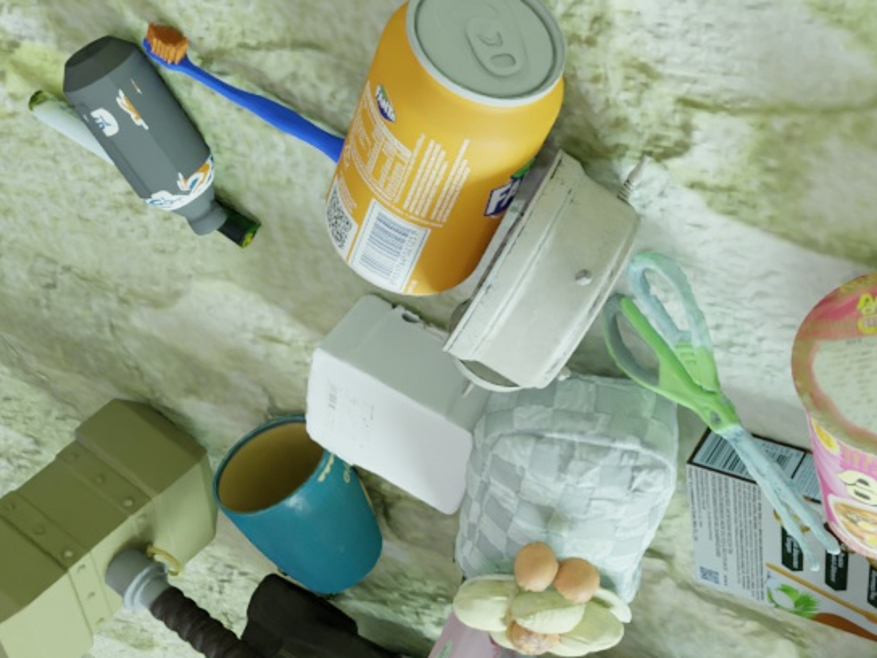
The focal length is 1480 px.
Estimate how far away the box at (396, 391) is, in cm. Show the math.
Edge pixels: (311, 358), (472, 445)
Physical size parallel to the image plane ~ 10.5 cm
Apparent size = sqrt((472 - 311)**2 + (445 - 358)**2) = 183 px
Depth = focal length * physical size / apparent size = 1480 * 10.5 / 183 = 84.9 cm
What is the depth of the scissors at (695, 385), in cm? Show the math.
Edge pixels: (641, 253), (819, 560)
Physical size parallel to the image plane ~ 17.0 cm
Apparent size = sqrt((819 - 641)**2 + (560 - 253)**2) = 355 px
Depth = focal length * physical size / apparent size = 1480 * 17.0 / 355 = 70.9 cm
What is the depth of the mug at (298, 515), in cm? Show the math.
Edge pixels: (239, 441), (369, 574)
Physical size parallel to the image plane ~ 12.5 cm
Apparent size = sqrt((369 - 239)**2 + (574 - 441)**2) = 186 px
Depth = focal length * physical size / apparent size = 1480 * 12.5 / 186 = 99.5 cm
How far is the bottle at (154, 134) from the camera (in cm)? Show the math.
Edge pixels: (83, 46), (216, 230)
Physical size parallel to the image plane ~ 12.0 cm
Apparent size = sqrt((216 - 83)**2 + (230 - 46)**2) = 227 px
Depth = focal length * physical size / apparent size = 1480 * 12.0 / 227 = 78.2 cm
